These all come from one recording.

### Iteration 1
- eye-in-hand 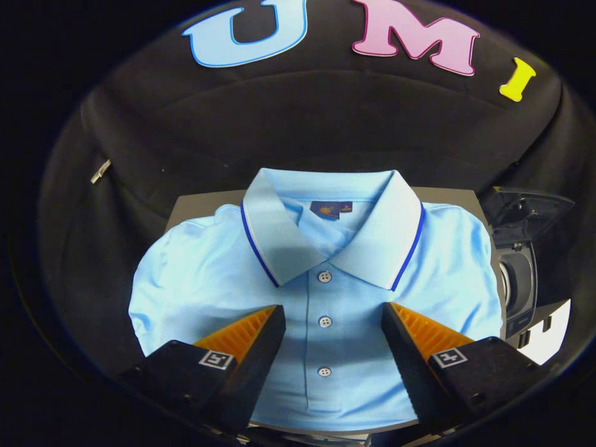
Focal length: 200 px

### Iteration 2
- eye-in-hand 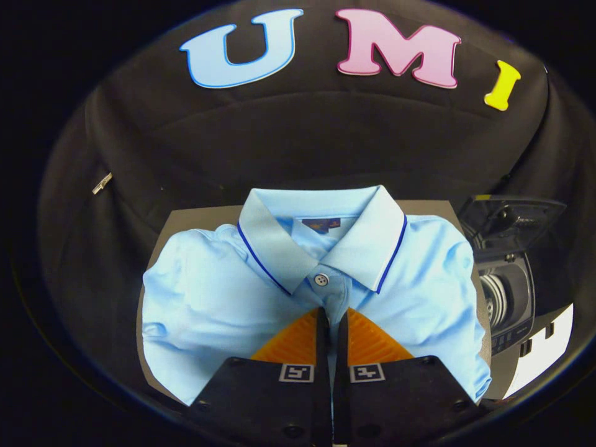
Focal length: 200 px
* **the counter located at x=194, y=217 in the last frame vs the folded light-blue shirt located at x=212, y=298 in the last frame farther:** counter
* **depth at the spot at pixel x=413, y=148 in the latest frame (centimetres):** 58.6
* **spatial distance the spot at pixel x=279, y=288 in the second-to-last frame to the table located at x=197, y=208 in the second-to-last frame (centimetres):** 17.0
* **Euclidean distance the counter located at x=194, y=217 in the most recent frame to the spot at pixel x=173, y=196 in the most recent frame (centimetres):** 67.1
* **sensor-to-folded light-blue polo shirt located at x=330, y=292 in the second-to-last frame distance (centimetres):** 14.0
